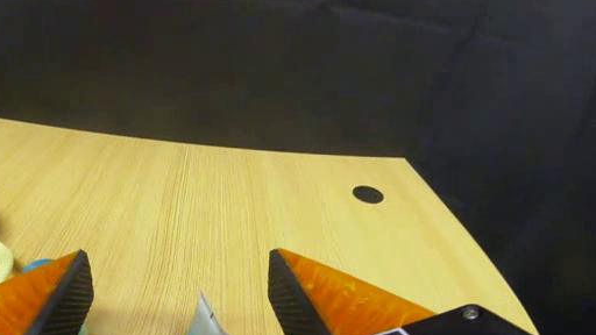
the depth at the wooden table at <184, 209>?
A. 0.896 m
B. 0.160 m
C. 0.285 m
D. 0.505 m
D
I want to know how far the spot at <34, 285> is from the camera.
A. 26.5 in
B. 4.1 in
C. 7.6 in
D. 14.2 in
B
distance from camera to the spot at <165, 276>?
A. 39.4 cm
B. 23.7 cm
A
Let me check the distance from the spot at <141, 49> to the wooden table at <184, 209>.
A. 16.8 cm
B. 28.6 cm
B
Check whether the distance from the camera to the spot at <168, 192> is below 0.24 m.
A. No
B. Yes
A
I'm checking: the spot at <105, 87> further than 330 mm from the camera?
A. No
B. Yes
B
